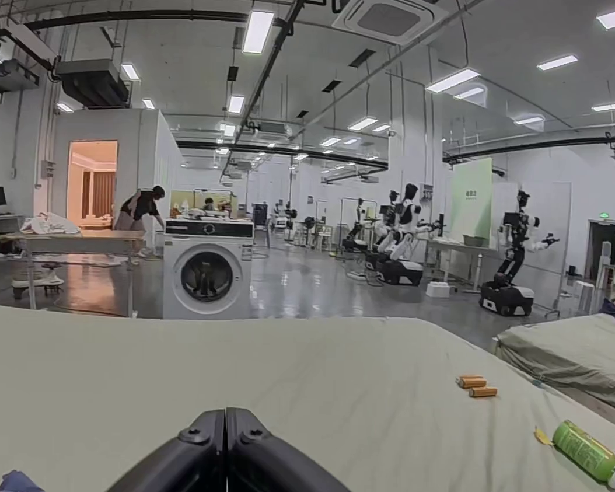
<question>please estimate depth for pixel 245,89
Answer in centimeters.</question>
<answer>905.6 cm.</answer>
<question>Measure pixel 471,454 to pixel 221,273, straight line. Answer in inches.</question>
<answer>78.7 in.</answer>
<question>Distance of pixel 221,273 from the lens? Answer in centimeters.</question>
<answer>223.2 cm.</answer>
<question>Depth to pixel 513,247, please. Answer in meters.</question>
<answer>3.828 m.</answer>
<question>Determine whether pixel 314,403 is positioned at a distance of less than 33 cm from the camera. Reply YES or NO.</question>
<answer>NO.</answer>
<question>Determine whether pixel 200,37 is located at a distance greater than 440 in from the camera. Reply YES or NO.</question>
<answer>NO.</answer>
